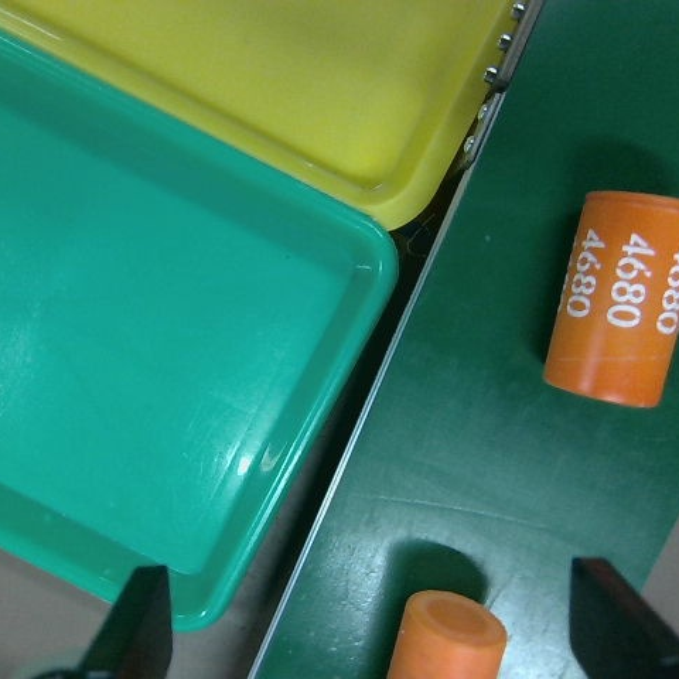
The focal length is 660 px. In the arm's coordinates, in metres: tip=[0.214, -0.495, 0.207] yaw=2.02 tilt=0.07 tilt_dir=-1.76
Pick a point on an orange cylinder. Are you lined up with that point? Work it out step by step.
Orange cylinder: pixel (635, 248)
Where the gripper would land: (362, 443)
Error right in the picture ≈ 0.104 m
Error up in the picture ≈ 0.084 m
Picture right, in the arm's axes = (cos(yaw), sin(yaw)) = (cos(2.02), sin(2.02)) = (-0.434, 0.901)
Picture up, in the arm's axes = (-sin(yaw), cos(yaw)) = (-0.901, -0.434)
Move = error right · picture right + error up · picture up = 0.104 · (-0.434, 0.901) + 0.084 · (-0.901, -0.434) = (-0.121, 0.057) m
New position = tip + move = (0.214, -0.495) + (-0.121, 0.057) = (0.093, -0.438) m
Length of the move = √((-0.121)² + 0.057²) = 0.134 m
Lined up (within 0.02 m)? 0.134 ≥ 0.02, so no
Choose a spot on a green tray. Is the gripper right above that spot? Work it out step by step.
Green tray: pixel (118, 317)
Where the gripper would land: (362, 443)
Error right in the picture ≈ -0.134 m
Error up in the picture ≈ 0.059 m
Picture right, in the arm's axes = (cos(yaw), sin(yaw)) = (cos(2.02), sin(2.02)) = (-0.434, 0.901)
Picture up, in the arm's axes = (-sin(yaw), cos(yaw)) = (-0.901, -0.434)
Move = error right · picture right + error up · picture up = -0.134 · (-0.434, 0.901) + 0.059 · (-0.901, -0.434) = (0.005, -0.146) m
New position = tip + move = (0.214, -0.495) + (0.005, -0.146) = (0.219, -0.641) m
Length of the move = √(0.005² + (-0.146)²) = 0.146 m
Lined up (within 0.02 m)? 0.146 ≥ 0.02, so no
